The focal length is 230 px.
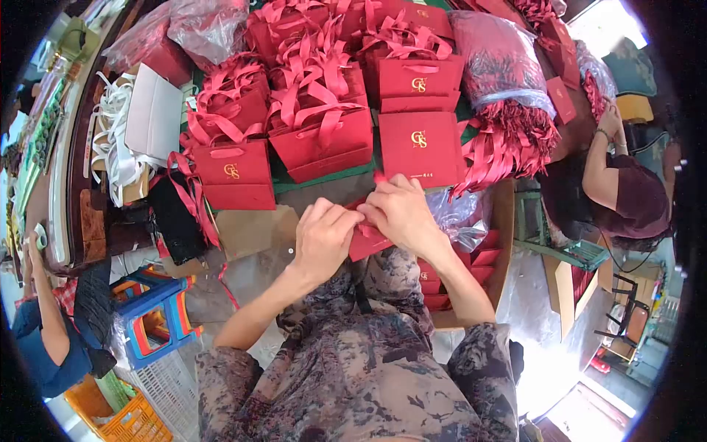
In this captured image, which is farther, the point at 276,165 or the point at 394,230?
the point at 276,165

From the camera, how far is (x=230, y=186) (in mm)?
375

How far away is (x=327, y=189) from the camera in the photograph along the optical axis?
0.420 metres

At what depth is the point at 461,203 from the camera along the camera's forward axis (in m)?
0.675

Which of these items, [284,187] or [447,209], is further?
[447,209]

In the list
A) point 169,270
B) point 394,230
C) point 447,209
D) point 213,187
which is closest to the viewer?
point 394,230

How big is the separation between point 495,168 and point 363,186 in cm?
29.4

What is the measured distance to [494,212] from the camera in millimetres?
823

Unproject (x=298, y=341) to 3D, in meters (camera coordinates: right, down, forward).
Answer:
(-0.080, 0.218, 0.356)

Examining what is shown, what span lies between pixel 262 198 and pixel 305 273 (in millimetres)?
173

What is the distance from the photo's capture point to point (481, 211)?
714mm

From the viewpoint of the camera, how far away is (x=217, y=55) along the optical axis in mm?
316

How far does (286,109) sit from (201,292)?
1.039 meters

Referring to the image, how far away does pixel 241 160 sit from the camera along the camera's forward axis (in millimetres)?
345

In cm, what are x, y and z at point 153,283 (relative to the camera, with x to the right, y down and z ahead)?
(-86.3, 29.1, 72.8)

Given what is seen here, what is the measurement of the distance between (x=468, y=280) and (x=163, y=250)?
24.97 inches

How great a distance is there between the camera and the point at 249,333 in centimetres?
30.5

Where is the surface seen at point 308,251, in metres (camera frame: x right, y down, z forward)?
(-0.046, 0.041, 0.289)

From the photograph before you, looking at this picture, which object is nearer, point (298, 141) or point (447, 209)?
point (298, 141)

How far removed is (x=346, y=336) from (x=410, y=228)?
188mm

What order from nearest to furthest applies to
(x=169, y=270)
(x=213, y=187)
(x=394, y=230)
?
(x=394, y=230) → (x=213, y=187) → (x=169, y=270)

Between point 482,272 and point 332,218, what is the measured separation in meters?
0.783

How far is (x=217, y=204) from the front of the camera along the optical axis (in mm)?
402
